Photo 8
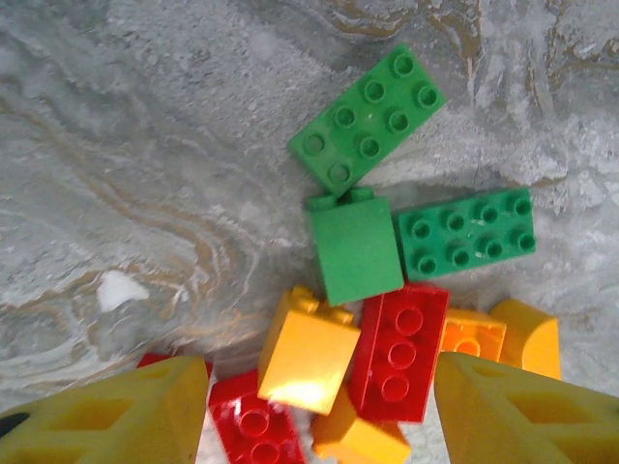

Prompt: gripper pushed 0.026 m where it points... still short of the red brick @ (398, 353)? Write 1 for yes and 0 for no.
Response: 1

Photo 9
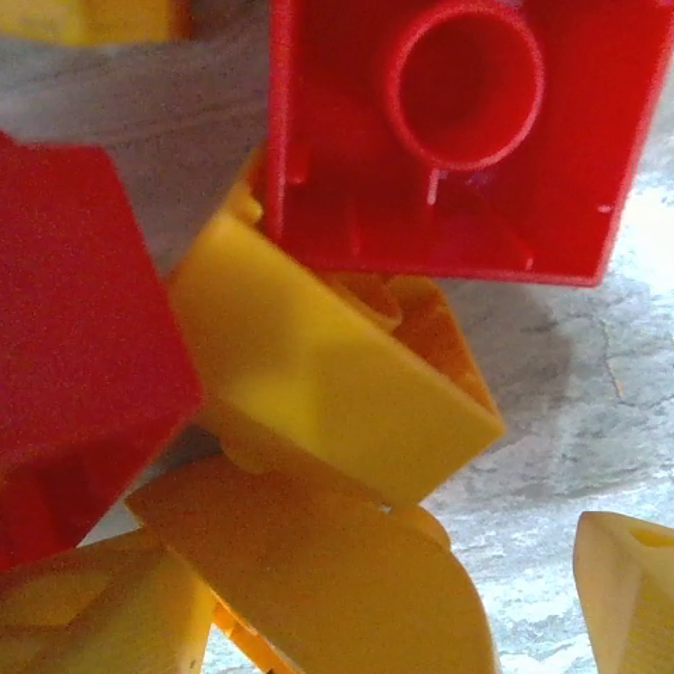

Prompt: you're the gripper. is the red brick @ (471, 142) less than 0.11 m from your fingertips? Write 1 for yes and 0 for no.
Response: 1

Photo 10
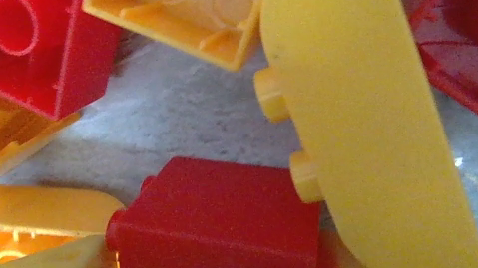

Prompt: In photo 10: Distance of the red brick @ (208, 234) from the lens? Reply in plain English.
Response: The red brick @ (208, 234) appears at a camera distance of 0.072 m.

